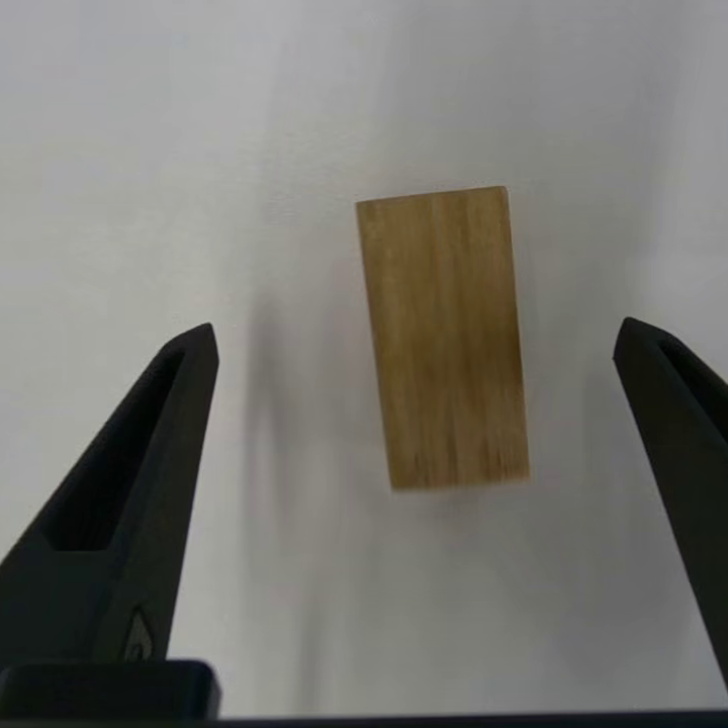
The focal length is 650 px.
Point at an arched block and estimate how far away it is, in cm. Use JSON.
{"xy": [443, 338], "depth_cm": 12.2}
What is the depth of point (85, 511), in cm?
8.3
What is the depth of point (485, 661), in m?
0.174
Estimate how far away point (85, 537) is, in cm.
8.2
